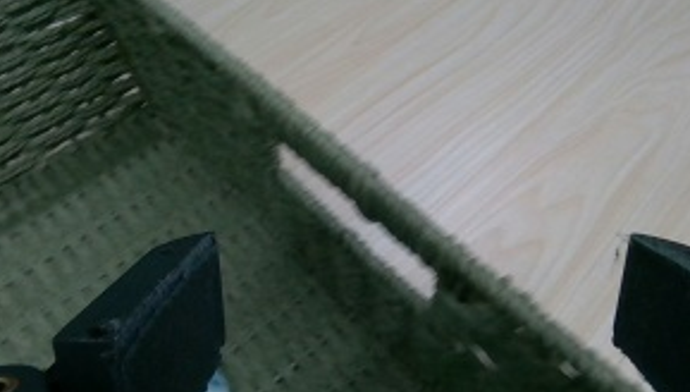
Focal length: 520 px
**Question:** Depth to pixel (352, 46), please. Give it in cm. Reply in plain English.
**Answer:** It's roughly 37 cm from the lens.

**Question:** Depth to pixel (681, 221), please. Give it in cm. Reply in plain English.
**Answer:** It's roughly 27 cm from the lens.

**Question:** Depth to pixel (552, 264), please. Give it in cm. Reply in plain English.
**Answer:** It's roughly 26 cm from the lens.

**Question:** Depth to pixel (502, 194), please. Give it in cm. Reply in plain English.
**Answer:** It's roughly 29 cm from the lens.

**Question:** Depth to pixel (481, 280), please. Give it in cm. Reply in plain English.
**Answer:** It's roughly 13 cm from the lens.

